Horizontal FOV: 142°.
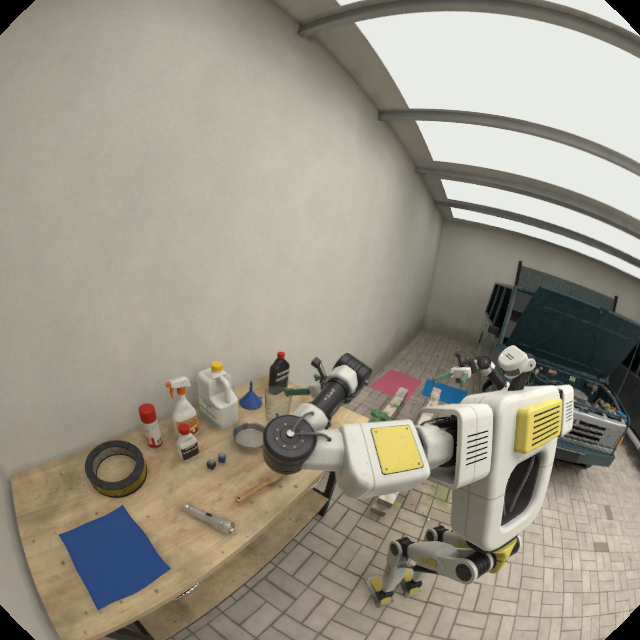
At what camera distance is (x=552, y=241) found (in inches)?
151.82

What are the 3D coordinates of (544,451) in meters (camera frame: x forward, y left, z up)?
(0.520, -0.711, -0.416)

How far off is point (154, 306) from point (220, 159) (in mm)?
624

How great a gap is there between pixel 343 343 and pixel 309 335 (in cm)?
61.3

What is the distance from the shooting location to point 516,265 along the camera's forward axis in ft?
16.136

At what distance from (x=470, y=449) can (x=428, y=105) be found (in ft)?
7.306

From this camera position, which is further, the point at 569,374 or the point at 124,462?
the point at 569,374

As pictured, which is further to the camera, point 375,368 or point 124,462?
point 375,368

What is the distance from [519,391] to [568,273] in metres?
6.666

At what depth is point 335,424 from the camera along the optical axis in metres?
1.132

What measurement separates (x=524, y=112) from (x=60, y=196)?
250.4 cm

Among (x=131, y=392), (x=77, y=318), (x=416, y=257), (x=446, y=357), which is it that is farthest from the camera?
(x=446, y=357)

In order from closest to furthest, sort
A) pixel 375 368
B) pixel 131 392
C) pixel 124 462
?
pixel 124 462 < pixel 131 392 < pixel 375 368

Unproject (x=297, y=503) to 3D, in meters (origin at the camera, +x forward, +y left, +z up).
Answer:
(1.274, 0.135, -1.101)

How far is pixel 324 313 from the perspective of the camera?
1.870 meters

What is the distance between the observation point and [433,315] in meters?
6.334

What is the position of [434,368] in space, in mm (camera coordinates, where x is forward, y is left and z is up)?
(4170, -2008, -850)

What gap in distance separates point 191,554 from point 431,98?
269.1 cm

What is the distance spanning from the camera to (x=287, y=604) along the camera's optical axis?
75.3 centimetres

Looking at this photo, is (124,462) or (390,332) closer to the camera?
(124,462)

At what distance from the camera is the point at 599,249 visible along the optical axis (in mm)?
2566

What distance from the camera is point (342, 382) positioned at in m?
0.607

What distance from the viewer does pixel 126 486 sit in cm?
51.7
